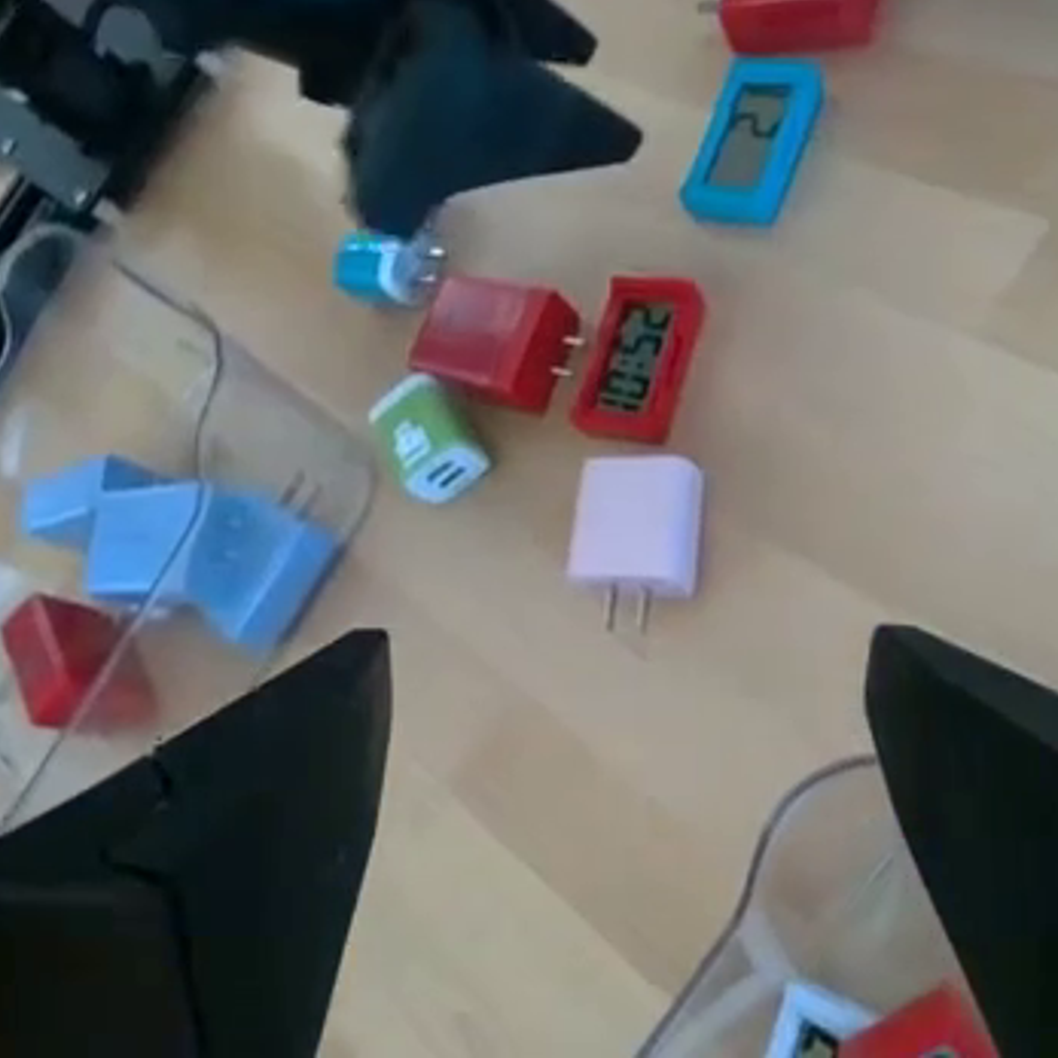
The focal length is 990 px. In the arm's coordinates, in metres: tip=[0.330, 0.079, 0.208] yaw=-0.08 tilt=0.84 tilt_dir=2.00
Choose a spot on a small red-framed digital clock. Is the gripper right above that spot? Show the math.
Small red-framed digital clock: pixel (650, 324)
Where the gripper would land: (946, 791)
Offset right in the picture ≈ -0.083 m
Offset up in the picture ≈ 0.175 m
Picture right, in the arm's axes = (cos(yaw), sin(yaw)) = (cos(-0.08), sin(-0.08)) = (0.997, -0.080)
Picture up, in the arm's axes = (-sin(yaw), cos(yaw)) = (0.080, 0.997)
Move = offset right × picture right + offset up × picture up = -0.083 × (0.997, -0.080) + 0.175 × (0.080, 0.997) = (-0.069, 0.181) m
Goal = tip + move = (0.330, 0.079) + (-0.069, 0.181) = (0.261, 0.260) m
Distance to move = √((-0.069)² + 0.181²) = 0.194 m
Lined up (within 0.02 m)? 0.194 ≥ 0.02, so no
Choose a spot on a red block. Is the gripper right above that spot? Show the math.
Red block: pixel (486, 346)
Where the gripper would land: (946, 791)
Offset right in the picture ≈ -0.146 m
Offset up in the picture ≈ 0.174 m
Picture right, in the arm's axes = (cos(yaw), sin(yaw)) = (cos(-0.08), sin(-0.08)) = (0.997, -0.080)
Picture up, in the arm's axes = (-sin(yaw), cos(yaw)) = (0.080, 0.997)
Move = offset right × picture right + offset up × picture up = -0.146 × (0.997, -0.080) + 0.174 × (0.080, 0.997) = (-0.132, 0.185) m
Goal = tip + move = (0.330, 0.079) + (-0.132, 0.185) = (0.198, 0.264) m
Distance to move = √((-0.132)² + 0.185²) = 0.227 m
Lined up (within 0.02 m)? 0.227 ≥ 0.02, so no
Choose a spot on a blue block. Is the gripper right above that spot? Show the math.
Blue block: pixel (59, 498)
Where the gripper would land: (946, 791)
Offset right in the picture ≈ -0.356 m
Offset up in the picture ≈ 0.136 m
Picture right, in the arm's axes = (cos(yaw), sin(yaw)) = (cos(-0.08), sin(-0.08)) = (0.997, -0.080)
Picture up, in the arm's axes = (-sin(yaw), cos(yaw)) = (0.080, 0.997)
Move = offset right × picture right + offset up × picture up = -0.356 × (0.997, -0.080) + 0.136 × (0.080, 0.997) = (-0.344, 0.164) m
Goal = tip + move = (0.330, 0.079) + (-0.344, 0.164) = (-0.014, 0.243) m
Distance to move = √((-0.344)² + 0.164²) = 0.381 m
Lined up (within 0.02 m)? 0.381 ≥ 0.02, so no
